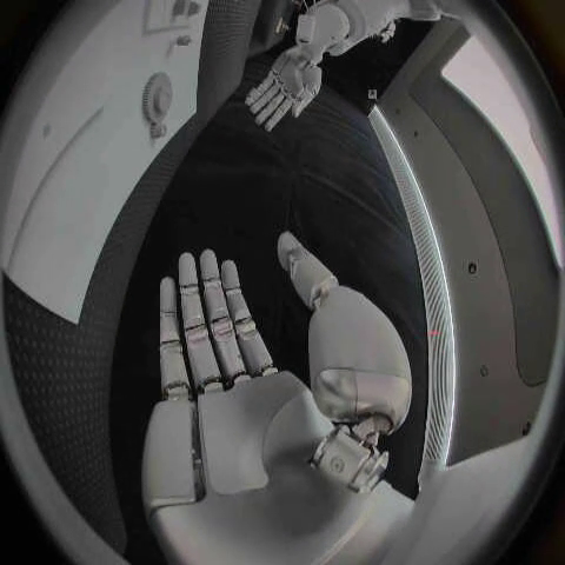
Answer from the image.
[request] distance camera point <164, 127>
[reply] It's roughly 15.5 centimetres from the lens.
